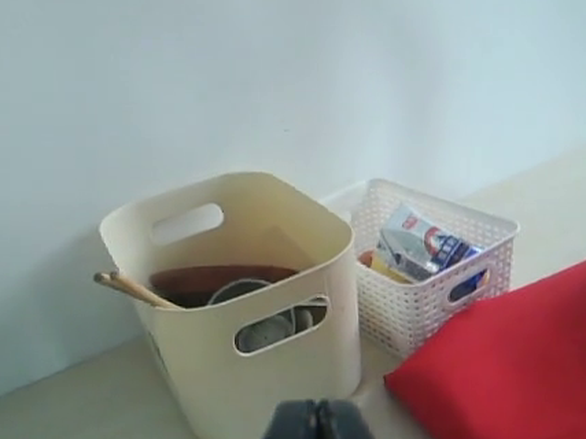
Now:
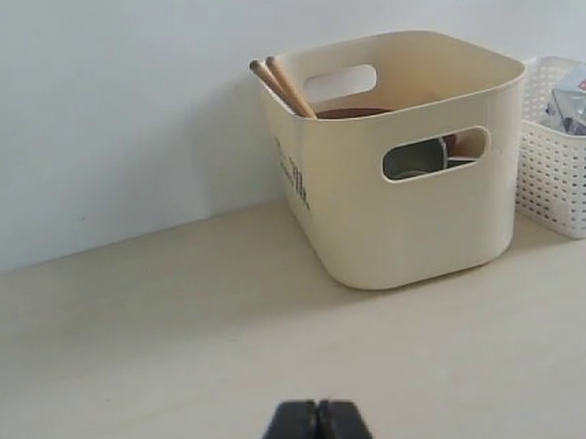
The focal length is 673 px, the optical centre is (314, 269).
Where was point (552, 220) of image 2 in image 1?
[395, 349]
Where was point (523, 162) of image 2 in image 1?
[364, 298]
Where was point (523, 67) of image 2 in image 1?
[351, 233]
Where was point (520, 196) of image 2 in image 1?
[365, 328]
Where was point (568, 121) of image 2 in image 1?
[398, 256]
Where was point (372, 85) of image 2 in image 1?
[219, 222]
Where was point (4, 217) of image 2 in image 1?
out of view
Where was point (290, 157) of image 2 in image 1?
[145, 322]
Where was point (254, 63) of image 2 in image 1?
[98, 275]
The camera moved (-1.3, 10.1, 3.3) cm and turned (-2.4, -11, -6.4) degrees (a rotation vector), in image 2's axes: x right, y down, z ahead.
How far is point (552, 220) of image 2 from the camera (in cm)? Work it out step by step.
Match in image 1: (395, 349)
Lens distortion: small
Corrected for the turn = (395, 349) rotated by (2.4, 11, 6.4) degrees = (522, 339)
Disparity in y = 339 - 220 = 119 px
Pixels from centre = 339 - 269 = 70 px
Depth = (focal length × move down - pixels from centre × move ahead) / disparity = (673 × 10.1 - 70 × 3.3) / 119 = (6797.3 - 231) / 119 = 6566.3 / 119 = 55.2 cm
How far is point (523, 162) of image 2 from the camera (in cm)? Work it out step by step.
Match in image 1: (364, 298)
Lens distortion: small
Corrected for the turn = (364, 298) rotated by (2.4, 11, 6.4) degrees = (495, 283)
Disparity in y = 283 - 162 = 121 px
Pixels from centre = 283 - 269 = 14 px
Depth = (focal length × move down - pixels from centre × move ahead) / disparity = (673 × 10.1 - 14 × 3.3) / 121 = (6797.3 - 46.2) / 121 = 6751.1 / 121 = 55.8 cm
